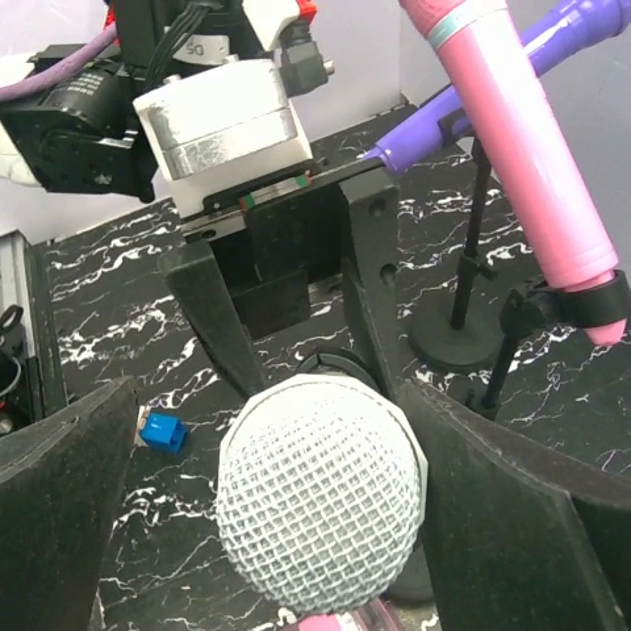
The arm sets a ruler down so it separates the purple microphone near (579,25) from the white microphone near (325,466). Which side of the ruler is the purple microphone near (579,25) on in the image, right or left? Right.
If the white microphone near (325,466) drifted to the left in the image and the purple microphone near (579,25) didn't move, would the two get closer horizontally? No.
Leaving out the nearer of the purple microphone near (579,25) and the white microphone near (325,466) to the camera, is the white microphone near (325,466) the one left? No.
